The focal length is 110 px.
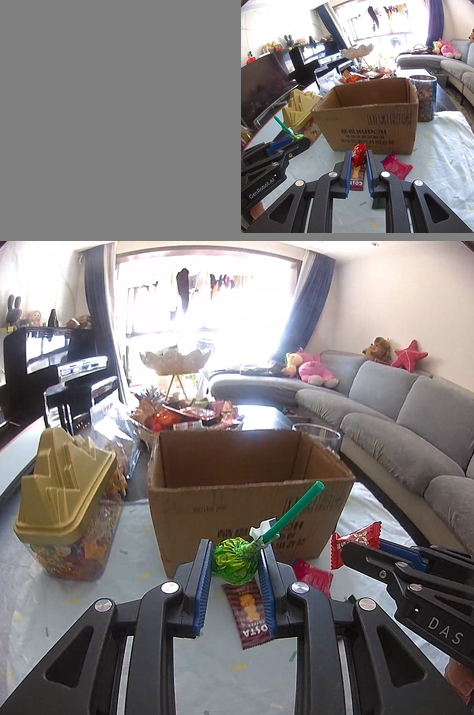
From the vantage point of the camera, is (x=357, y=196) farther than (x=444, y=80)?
No

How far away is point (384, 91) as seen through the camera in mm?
316

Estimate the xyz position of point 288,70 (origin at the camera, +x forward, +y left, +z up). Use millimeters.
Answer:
(1488, 1151, 798)

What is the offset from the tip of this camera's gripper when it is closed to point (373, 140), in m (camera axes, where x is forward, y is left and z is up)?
(0.118, -0.035, -0.010)

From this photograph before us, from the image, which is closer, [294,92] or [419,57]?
[294,92]

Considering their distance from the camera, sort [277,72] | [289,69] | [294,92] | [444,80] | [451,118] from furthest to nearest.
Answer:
[289,69], [277,72], [444,80], [294,92], [451,118]

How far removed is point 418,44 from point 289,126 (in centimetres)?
383.4

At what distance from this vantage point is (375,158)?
0.884ft

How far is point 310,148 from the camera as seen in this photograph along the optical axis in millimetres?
360

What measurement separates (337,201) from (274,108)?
4.965ft

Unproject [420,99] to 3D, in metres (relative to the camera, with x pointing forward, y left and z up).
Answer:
(0.293, -0.191, 0.054)

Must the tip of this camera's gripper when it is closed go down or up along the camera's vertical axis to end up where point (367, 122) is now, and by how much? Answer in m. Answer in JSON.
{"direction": "up", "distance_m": 0.033}

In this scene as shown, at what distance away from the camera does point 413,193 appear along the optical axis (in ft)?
0.171

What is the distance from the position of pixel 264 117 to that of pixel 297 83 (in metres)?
0.878

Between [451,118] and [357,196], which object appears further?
[451,118]

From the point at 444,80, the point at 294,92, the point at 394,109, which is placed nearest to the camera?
the point at 394,109

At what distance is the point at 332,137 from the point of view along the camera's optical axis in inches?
11.12

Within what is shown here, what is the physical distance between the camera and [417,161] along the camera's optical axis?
0.738ft

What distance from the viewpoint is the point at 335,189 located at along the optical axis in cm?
6.2

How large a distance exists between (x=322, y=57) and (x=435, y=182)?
192.7 cm

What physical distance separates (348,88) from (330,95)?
60mm

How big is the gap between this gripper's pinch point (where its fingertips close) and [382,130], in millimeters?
104

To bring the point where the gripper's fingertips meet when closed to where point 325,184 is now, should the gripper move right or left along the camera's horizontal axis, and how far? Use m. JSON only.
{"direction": "left", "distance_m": 0.025}

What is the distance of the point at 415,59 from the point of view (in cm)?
140.9

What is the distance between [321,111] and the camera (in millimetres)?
230

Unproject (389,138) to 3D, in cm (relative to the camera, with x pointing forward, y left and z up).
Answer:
(22.6, -6.9, -4.6)

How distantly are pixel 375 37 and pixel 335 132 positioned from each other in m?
4.264
